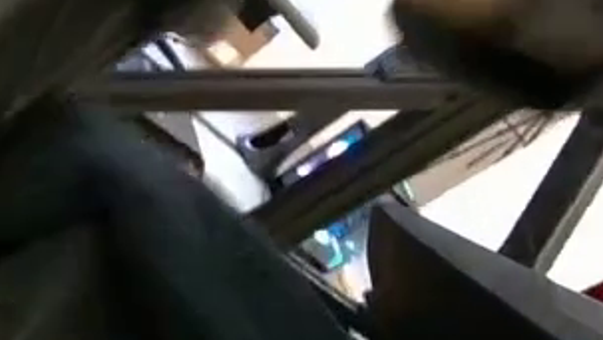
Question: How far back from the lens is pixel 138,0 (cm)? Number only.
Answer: 8

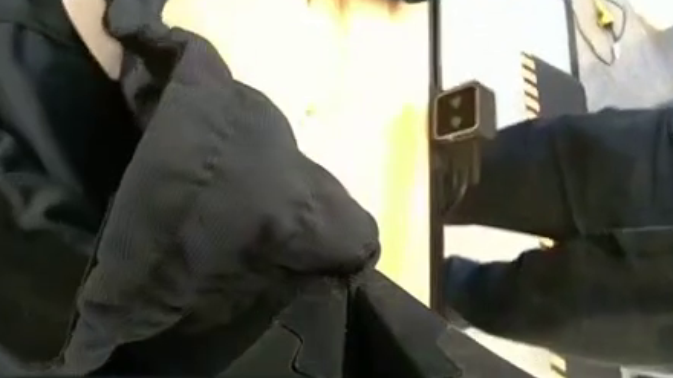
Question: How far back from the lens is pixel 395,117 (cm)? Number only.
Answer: 43

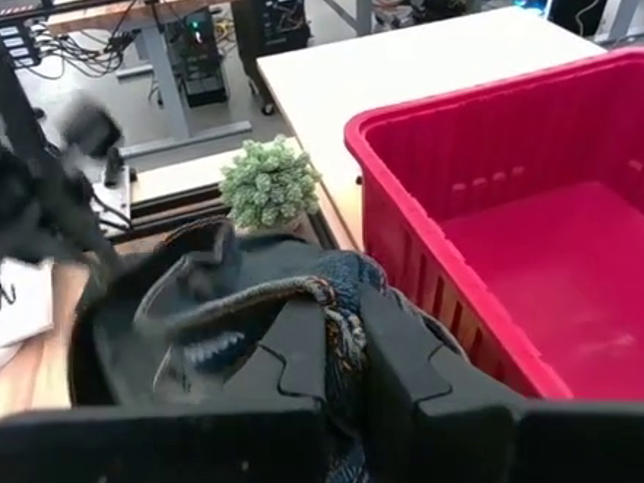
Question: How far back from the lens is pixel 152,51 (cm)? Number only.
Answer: 209

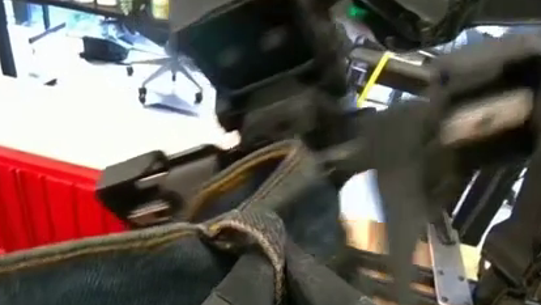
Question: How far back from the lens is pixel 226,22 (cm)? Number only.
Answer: 16

